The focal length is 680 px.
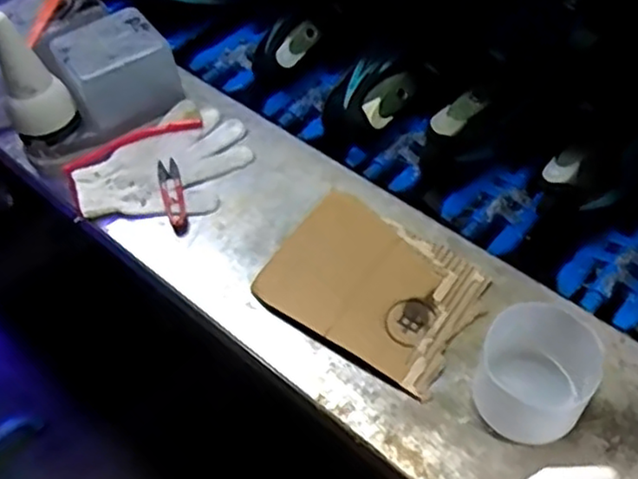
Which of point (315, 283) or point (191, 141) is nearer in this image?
point (315, 283)

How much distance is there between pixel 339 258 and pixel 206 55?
18.27 inches

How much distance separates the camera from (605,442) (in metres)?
0.591

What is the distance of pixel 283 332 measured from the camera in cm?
67.4

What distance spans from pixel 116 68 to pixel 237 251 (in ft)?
0.831

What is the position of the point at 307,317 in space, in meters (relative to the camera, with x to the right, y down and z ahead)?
(-0.011, 0.076, 0.665)

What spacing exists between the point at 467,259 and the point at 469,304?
5.6 centimetres

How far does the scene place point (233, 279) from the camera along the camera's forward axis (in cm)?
71.6

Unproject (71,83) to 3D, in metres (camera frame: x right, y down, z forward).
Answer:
(-0.285, -0.179, 0.790)

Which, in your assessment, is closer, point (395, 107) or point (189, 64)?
point (395, 107)

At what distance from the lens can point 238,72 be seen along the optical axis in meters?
0.978

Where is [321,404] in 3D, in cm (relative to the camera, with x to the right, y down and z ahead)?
(0.2, 15.1, 62.5)

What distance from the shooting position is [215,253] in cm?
73.9

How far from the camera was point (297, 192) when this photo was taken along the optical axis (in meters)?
0.788

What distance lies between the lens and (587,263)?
756 mm

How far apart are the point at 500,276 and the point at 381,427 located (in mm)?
205

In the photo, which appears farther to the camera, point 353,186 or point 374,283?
point 353,186

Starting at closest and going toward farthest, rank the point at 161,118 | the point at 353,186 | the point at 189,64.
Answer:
the point at 353,186, the point at 161,118, the point at 189,64

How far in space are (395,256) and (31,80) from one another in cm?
45.9

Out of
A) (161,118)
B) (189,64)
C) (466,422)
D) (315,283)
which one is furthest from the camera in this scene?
(189,64)

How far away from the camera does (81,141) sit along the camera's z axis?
824mm

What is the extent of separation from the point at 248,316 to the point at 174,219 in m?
0.158

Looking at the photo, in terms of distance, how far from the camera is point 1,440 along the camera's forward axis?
1.409 m
